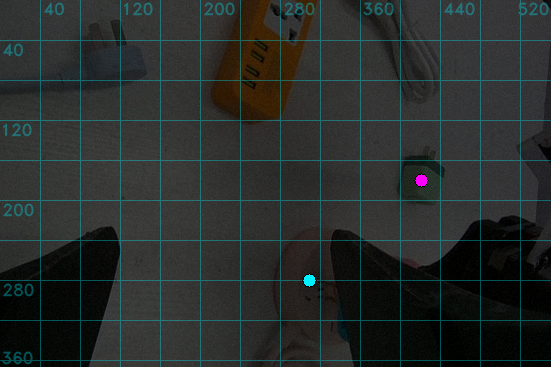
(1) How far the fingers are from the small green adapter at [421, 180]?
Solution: About 0.330 meters.
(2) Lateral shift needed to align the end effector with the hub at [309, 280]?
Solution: 0.065 meters right.
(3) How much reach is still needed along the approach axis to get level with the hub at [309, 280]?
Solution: About 0.067 meters.
